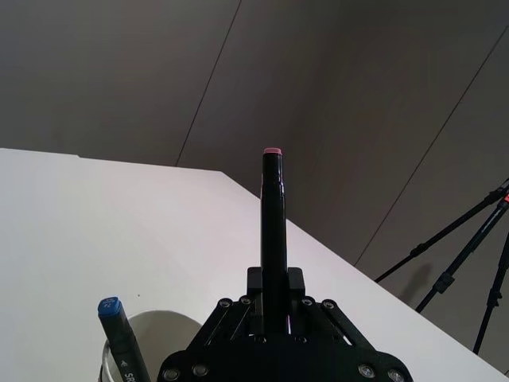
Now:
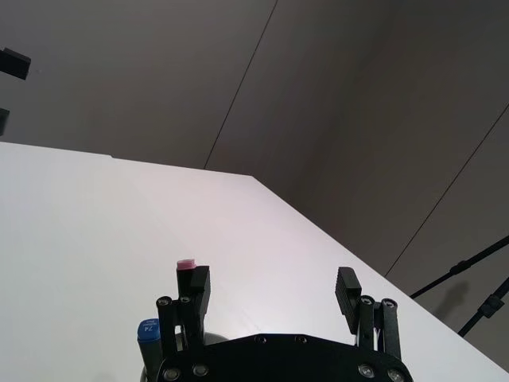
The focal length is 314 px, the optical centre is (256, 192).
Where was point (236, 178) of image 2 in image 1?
[204, 174]
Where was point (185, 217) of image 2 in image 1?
[154, 212]
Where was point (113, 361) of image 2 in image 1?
[87, 344]
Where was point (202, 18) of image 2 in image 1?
[165, 16]
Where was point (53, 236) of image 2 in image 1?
[22, 234]
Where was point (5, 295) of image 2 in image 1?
out of view
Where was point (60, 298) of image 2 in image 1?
[32, 290]
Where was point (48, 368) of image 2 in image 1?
[24, 352]
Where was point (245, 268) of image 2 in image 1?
[212, 257]
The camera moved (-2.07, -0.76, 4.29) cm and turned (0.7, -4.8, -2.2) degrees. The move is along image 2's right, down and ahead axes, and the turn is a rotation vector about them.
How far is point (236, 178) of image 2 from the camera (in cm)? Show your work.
In image 1: (204, 174)
Lens distortion: small
Corrected for the turn = (204, 174) rotated by (-0.7, 4.8, 2.2) degrees = (231, 177)
Shift in x = 231 - 236 = -5 px, too small to triangulate
Depth ≈ 118.5 cm
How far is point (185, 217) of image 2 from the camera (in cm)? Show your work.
In image 1: (154, 212)
Lens distortion: small
Corrected for the turn = (154, 212) rotated by (-0.7, 4.8, 2.2) degrees = (182, 212)
Shift in y = 212 - 217 = -5 px, too small to triangulate
Depth ≈ 70.7 cm
